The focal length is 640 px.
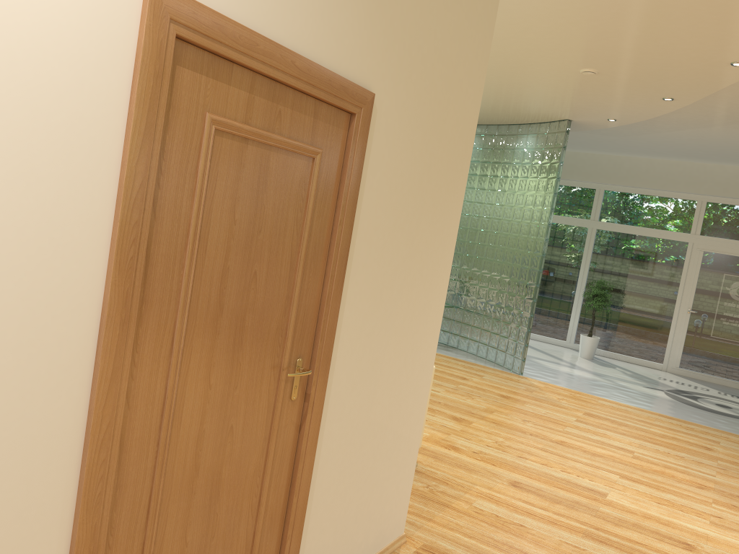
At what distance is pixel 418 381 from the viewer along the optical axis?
126 inches

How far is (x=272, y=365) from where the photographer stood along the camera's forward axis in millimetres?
2164

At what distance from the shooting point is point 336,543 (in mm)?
2785

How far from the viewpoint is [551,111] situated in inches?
308

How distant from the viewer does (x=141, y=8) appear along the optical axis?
1.47m

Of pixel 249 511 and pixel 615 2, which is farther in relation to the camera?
pixel 615 2

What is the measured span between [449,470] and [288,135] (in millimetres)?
3258

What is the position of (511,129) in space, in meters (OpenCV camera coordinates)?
(2.02, -2.10, 9.11)

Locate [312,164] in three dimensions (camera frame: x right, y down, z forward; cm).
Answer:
(-19, -38, 214)

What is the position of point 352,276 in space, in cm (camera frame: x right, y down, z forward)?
(-7, 0, 248)

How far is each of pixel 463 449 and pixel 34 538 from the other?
13.1 feet

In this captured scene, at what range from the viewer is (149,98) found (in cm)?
151

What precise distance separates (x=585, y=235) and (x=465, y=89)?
9144 mm

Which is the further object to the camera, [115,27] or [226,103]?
[226,103]

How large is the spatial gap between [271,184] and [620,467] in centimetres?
448

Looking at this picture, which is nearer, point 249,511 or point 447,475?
point 249,511

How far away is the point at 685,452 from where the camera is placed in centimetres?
607

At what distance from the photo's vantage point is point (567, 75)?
614 cm

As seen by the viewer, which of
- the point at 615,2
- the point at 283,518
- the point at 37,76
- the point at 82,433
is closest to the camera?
the point at 37,76

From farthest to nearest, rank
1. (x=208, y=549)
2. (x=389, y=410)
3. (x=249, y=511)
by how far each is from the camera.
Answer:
(x=389, y=410) → (x=249, y=511) → (x=208, y=549)

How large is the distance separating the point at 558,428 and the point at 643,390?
10.7 feet

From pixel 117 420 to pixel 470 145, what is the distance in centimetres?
222

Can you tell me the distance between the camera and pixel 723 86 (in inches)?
222
